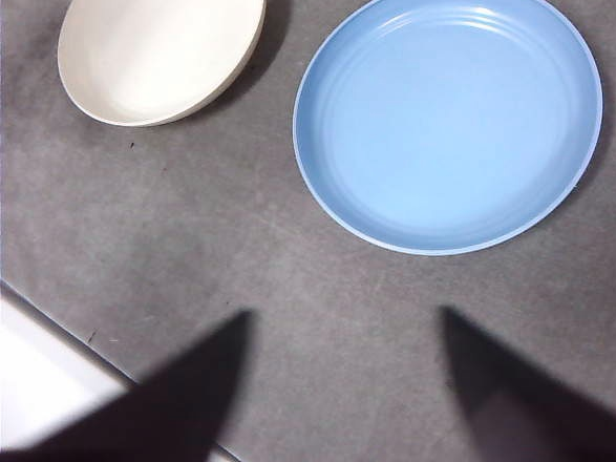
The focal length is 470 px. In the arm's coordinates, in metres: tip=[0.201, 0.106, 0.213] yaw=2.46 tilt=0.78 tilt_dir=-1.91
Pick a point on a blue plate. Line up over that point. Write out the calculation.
Blue plate: pixel (449, 112)
Spot straight below the gripper: (438, 359)
Error right in the picture ~ 0.018 m
Error up in the picture ~ 0.165 m
Picture right, in the arm's axes = (cos(yaw), sin(yaw)) = (cos(2.46), sin(2.46)) = (-0.777, 0.630)
Picture up, in the arm's axes = (-sin(yaw), cos(yaw)) = (-0.630, -0.777)
Move = error right * picture right + error up * picture up = 0.018 * (-0.777, 0.630) + 0.165 * (-0.630, -0.777) = (-0.118, -0.117) m
New position = tip + move = (0.201, 0.106) + (-0.118, -0.117) = (0.083, -0.011) m
Distance to move = sqrt((-0.118)**2 + (-0.117)**2) = 0.166 m
Lined up before the move (within 0.02 m)? 0.166 >= 0.02, so no
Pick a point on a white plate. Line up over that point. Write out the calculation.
White plate: pixel (161, 37)
Spot straight below the gripper: (438, 359)
Error right in the picture ~ -0.222 m
Error up in the picture ~ 0.267 m
Picture right, in the arm's axes = (cos(yaw), sin(yaw)) = (cos(2.46), sin(2.46)) = (-0.777, 0.630)
Picture up, in the arm's axes = (-sin(yaw), cos(yaw)) = (-0.630, -0.777)
Move = error right * picture right + error up * picture up = -0.222 * (-0.777, 0.630) + 0.267 * (-0.630, -0.777) = (0.004, -0.347) m
New position = tip + move = (0.201, 0.106) + (0.004, -0.347) = (0.205, -0.241) m
Distance to move = sqrt(0.004**2 + (-0.347)**2) = 0.347 m
Lined up before the move (within 0.02 m)? 0.347 >= 0.02, so no
